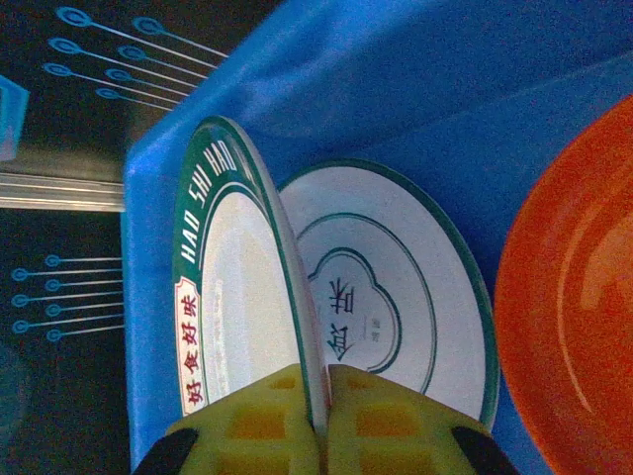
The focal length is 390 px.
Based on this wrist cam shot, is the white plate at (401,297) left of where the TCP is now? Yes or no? No.
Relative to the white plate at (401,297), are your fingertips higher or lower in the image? In the image, the fingertips appear lower than the white plate at (401,297).
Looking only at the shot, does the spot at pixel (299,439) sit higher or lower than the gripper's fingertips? The spot at pixel (299,439) is lower in the shot.
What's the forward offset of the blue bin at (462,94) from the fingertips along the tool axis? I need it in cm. 9.2 cm ahead.
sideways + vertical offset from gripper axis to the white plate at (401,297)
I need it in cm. It's 3.7 cm to the right and 3.0 cm down.
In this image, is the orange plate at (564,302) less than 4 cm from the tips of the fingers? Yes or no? No.
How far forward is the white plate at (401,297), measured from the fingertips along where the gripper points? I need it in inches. 3.2 in from the fingertips.
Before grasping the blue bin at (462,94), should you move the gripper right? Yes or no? Yes.
